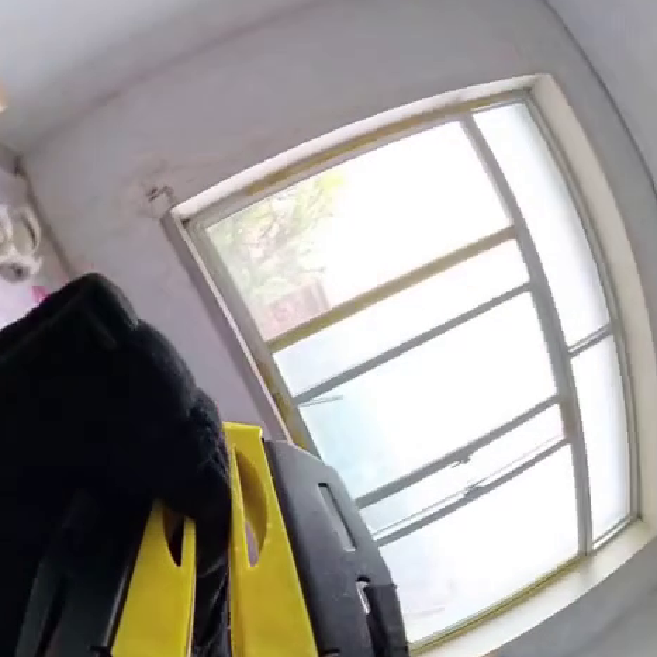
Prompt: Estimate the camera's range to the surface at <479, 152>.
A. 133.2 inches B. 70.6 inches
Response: B

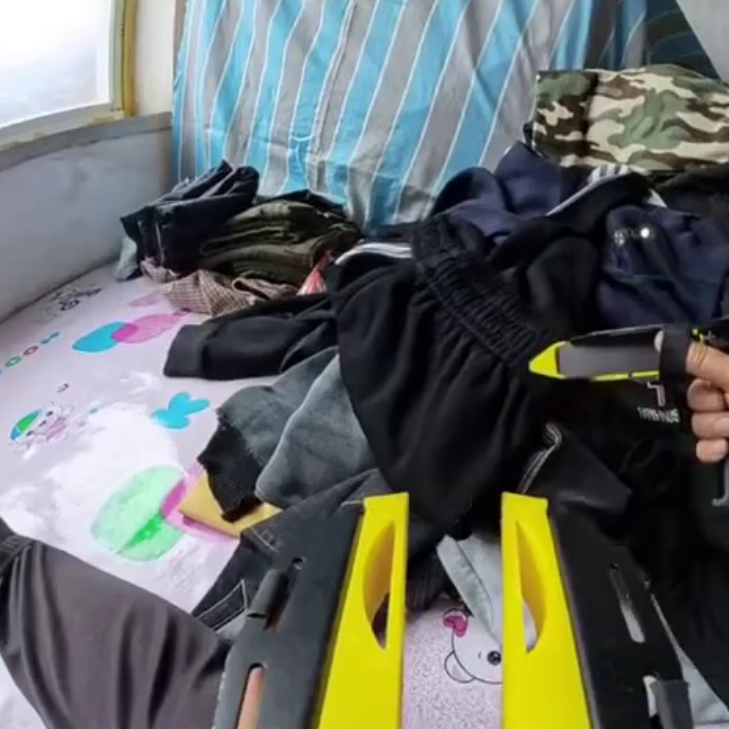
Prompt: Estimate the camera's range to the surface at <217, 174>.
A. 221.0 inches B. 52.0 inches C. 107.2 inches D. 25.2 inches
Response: B

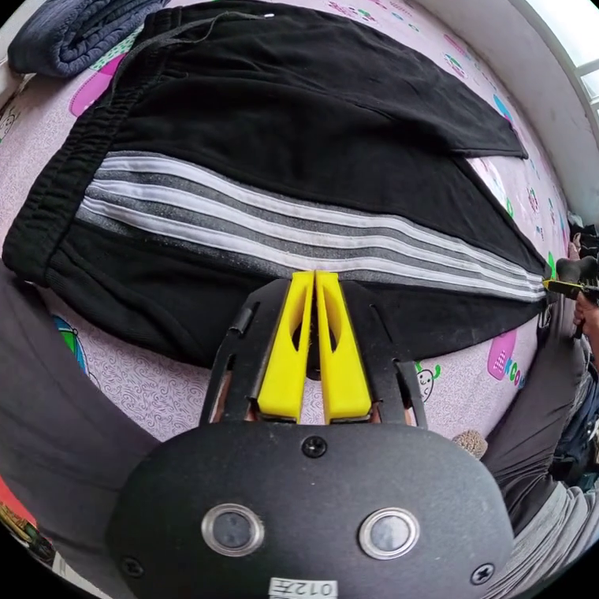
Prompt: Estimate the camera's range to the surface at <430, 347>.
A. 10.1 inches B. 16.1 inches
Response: A

